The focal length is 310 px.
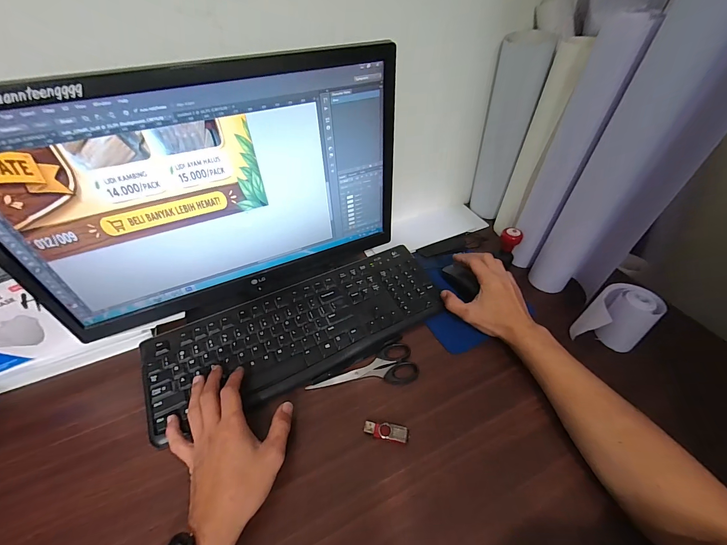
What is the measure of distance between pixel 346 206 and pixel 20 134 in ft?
1.059

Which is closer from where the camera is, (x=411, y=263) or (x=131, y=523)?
(x=131, y=523)

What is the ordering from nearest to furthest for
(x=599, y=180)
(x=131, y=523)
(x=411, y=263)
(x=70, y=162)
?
(x=70, y=162) → (x=131, y=523) → (x=599, y=180) → (x=411, y=263)

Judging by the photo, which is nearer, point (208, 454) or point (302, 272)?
point (208, 454)

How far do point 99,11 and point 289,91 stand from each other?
550mm

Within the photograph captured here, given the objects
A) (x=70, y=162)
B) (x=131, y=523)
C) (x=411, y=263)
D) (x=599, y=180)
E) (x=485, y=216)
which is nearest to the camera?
(x=70, y=162)

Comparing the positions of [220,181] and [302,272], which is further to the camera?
[302,272]

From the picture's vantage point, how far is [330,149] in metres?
0.388

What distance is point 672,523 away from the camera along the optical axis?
0.288 m

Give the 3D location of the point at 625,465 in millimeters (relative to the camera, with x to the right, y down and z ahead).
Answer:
(267, 197, 320)

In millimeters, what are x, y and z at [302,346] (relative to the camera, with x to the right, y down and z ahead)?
(-87, 106, 451)

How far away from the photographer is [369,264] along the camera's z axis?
1.816ft

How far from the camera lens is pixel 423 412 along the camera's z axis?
1.333ft

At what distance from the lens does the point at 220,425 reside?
344mm

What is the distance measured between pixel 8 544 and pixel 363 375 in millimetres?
402

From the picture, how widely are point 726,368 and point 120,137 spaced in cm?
89.0

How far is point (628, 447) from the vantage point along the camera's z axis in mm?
324

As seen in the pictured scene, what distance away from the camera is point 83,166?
11.48 inches

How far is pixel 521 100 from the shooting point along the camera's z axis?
0.533 metres

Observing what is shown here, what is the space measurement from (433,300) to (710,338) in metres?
0.453

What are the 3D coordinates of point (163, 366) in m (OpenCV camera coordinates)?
(-0.270, 0.127, 0.425)

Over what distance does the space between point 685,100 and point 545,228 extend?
0.746ft

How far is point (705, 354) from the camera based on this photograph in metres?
0.534
